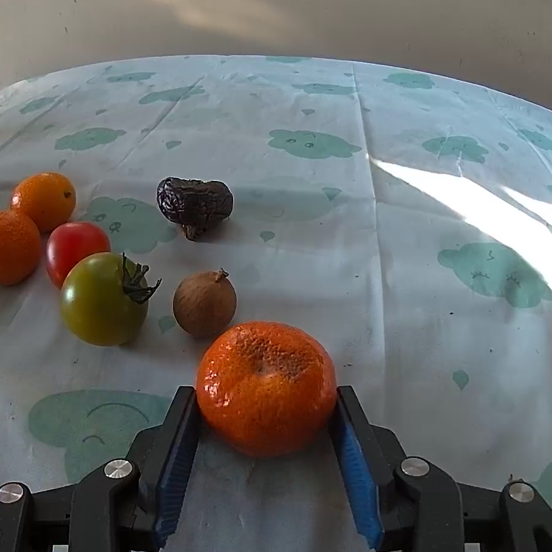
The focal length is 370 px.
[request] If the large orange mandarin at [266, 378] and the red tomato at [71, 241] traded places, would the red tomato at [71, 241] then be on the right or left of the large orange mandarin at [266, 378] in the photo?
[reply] right
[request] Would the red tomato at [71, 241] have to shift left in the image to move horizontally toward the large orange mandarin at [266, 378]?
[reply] no
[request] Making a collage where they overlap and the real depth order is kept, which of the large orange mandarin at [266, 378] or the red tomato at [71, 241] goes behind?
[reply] the red tomato
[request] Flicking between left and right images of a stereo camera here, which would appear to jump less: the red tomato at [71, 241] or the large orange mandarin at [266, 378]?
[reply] the red tomato
